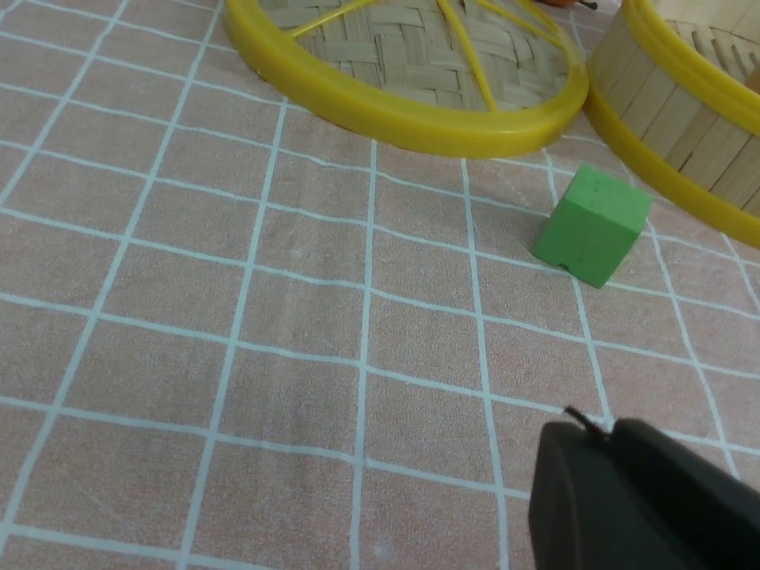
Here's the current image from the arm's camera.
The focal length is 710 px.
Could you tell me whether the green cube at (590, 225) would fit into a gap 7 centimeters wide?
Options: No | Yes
Yes
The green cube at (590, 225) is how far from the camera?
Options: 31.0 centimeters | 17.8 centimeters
31.0 centimeters
